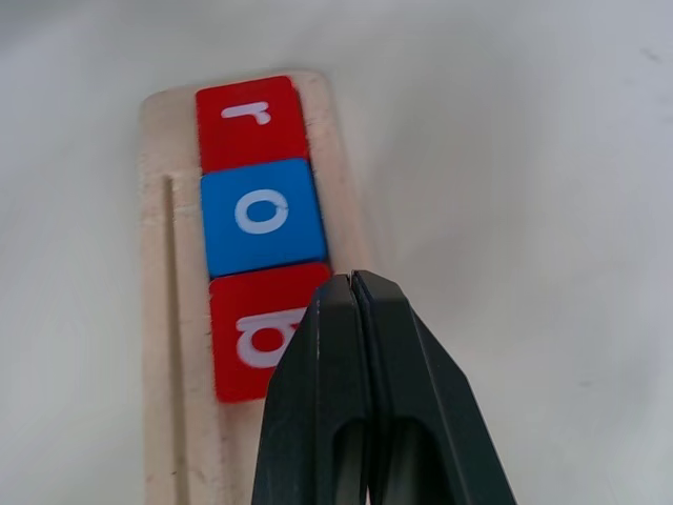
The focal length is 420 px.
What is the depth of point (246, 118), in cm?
12.6
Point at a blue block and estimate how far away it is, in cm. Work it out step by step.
Location: (263, 223)
Endpoints: (204, 226), (317, 207)
Apparent size = √((317 - 204)² + (226 - 207)²) = 115 px
Actual size ≈ 3.1 cm
Distance from the camera = focal length × actual size / apparent size = 420 × 3.1 / 115 = 11.3 cm
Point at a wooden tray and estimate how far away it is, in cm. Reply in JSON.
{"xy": [202, 441], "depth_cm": 10.0}
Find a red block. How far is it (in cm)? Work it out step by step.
Location: (250, 121)
Endpoints: (198, 131), (302, 116)
Apparent size = √((302 - 198)² + (131 - 116)²) = 105 px
Actual size ≈ 3.2 cm
Distance from the camera = focal length × actual size / apparent size = 420 × 3.2 / 105 = 12.8 cm
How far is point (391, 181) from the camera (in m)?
0.130
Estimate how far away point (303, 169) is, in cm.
11.8
